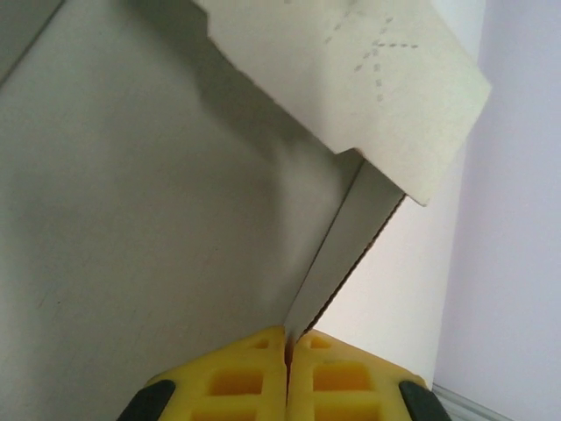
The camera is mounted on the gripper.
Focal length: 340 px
Tell me the distance from the viewpoint to the paper box near (386, 88). In millimetres, please. Use a full sentence. -> In this image, the depth of the paper box near (386, 88) is roughly 71 millimeters.
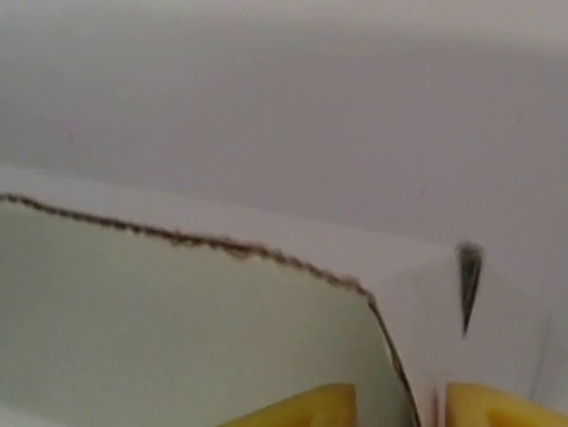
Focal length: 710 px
Tell me the distance from the viewpoint to point (227, 60). In millimetres, please. Use a full sentence. -> In this image, the depth of point (227, 60) is roughly 253 millimeters.
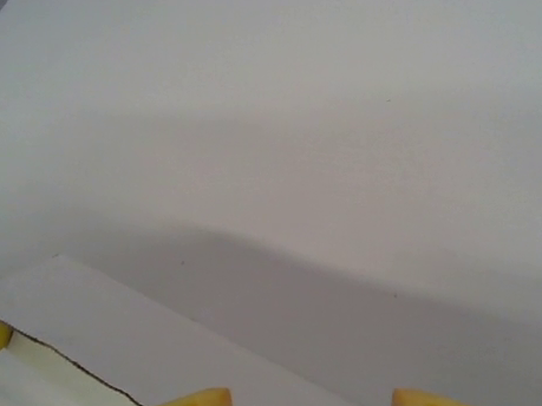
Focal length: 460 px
Tell me the distance from the viewpoint to point (207, 198). In millimetres, please. Use a full sentence. -> In this image, the depth of point (207, 198) is roughly 316 millimeters.
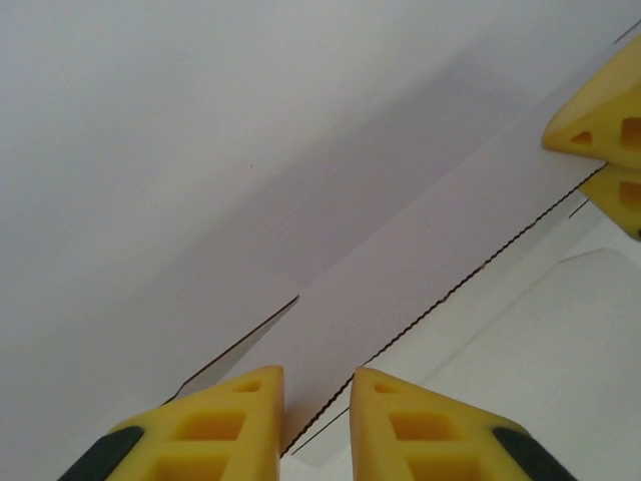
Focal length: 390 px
Tell me the distance from the viewpoint to point (23, 447). In millimetres, please. Use a full sentence. -> In this image, the depth of point (23, 447) is roughly 216 millimeters.
